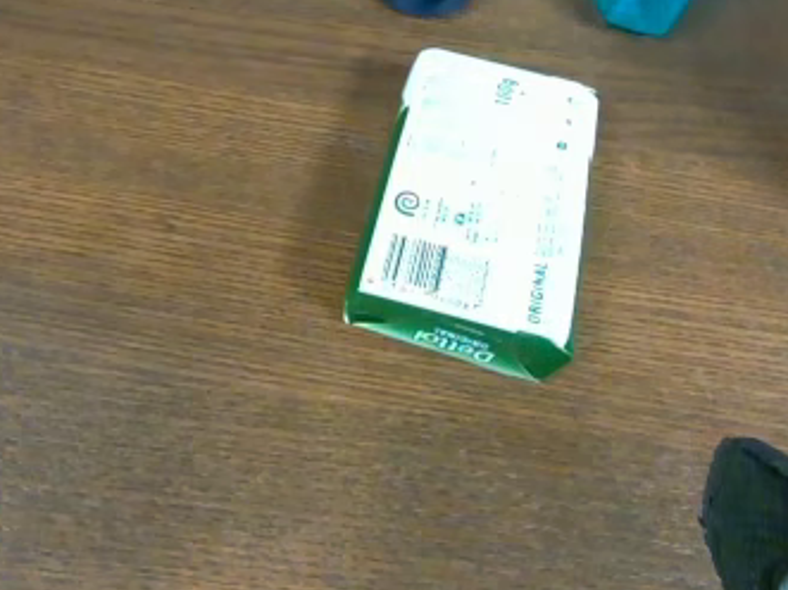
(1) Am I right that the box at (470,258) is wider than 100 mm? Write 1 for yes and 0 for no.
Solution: 0
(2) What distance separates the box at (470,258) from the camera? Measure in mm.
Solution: Around 194 mm
